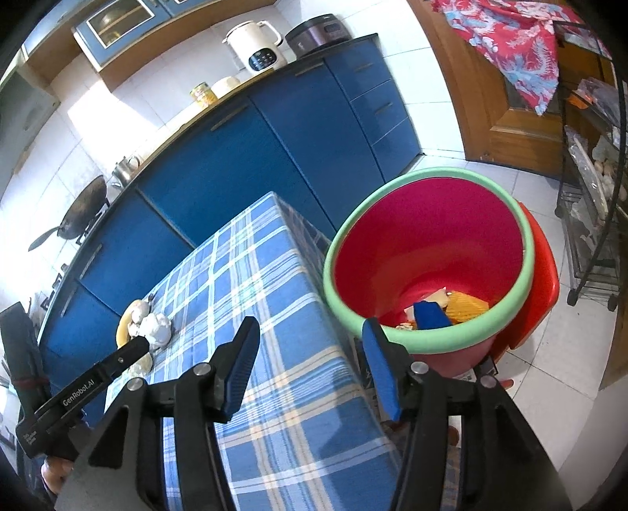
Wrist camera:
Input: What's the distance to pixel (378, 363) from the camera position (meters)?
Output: 0.091 m
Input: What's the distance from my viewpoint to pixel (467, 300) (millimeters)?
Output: 351 mm
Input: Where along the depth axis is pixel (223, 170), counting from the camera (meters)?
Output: 0.712 m
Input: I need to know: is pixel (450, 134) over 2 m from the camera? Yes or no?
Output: no
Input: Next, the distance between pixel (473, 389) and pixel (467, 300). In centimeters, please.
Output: 35.6 cm
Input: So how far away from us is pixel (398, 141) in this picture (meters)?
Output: 1.111 m
